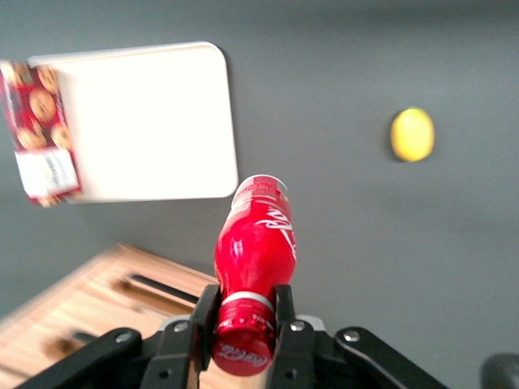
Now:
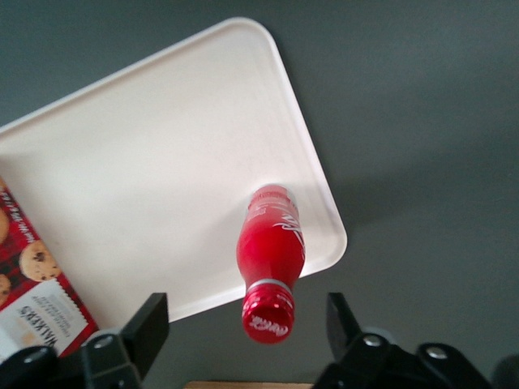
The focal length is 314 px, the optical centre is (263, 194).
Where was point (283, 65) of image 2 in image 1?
[230, 74]
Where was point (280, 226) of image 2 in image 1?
moved
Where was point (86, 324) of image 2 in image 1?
[76, 183]
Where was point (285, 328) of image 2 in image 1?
moved
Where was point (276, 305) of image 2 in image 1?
moved
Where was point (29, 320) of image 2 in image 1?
[49, 164]
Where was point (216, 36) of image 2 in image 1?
[198, 46]
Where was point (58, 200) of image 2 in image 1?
[85, 107]
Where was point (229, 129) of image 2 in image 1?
[191, 99]
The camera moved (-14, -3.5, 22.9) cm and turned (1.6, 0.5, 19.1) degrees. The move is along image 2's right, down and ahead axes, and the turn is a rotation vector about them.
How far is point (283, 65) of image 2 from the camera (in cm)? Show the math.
Same point in image 1: (230, 74)
Lens distortion: small
With the camera's turn undone = (230, 74) rotated by (-1.6, -0.5, -19.1) degrees = (192, 101)
Disparity in x = 192 − 283 = -91 px
Pixels from centre = 192 − 263 = -71 px
Depth = (focal length × move right − pixels from centre × move ahead) ÷ disparity = (314 × (-14) − (-71) × 22.9) ÷ (-91) = (-4396 − (-1625.9)) ÷ (-91) = -2770.1 ÷ (-91) = 30.4 cm
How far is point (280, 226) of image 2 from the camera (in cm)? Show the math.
Same point in image 1: it moved, so can't triangulate
Estimated depth ≈ 21.9 cm
